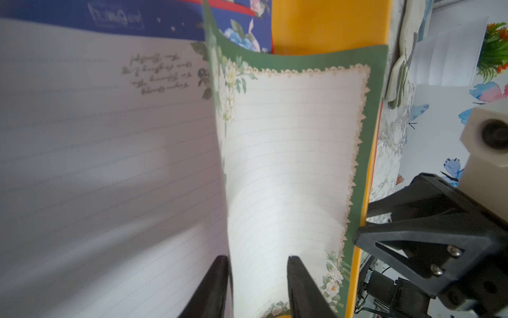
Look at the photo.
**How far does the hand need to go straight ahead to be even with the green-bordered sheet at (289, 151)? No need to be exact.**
2 inches.

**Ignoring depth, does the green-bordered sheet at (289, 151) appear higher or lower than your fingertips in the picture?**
Higher.

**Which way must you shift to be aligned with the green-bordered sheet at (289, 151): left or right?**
Right.

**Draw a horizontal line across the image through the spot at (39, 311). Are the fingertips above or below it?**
Above.

